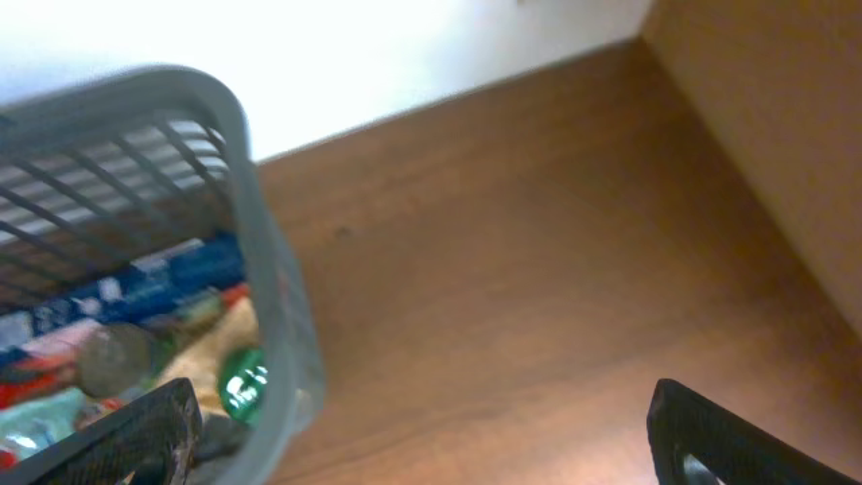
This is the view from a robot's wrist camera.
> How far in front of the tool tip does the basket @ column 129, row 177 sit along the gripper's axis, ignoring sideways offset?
Approx. 0.300 meters.
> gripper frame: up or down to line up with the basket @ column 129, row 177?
Down.
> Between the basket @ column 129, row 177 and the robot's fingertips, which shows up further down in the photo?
The robot's fingertips.
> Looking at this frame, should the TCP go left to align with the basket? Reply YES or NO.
YES.
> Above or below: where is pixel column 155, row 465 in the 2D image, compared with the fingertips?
Below.
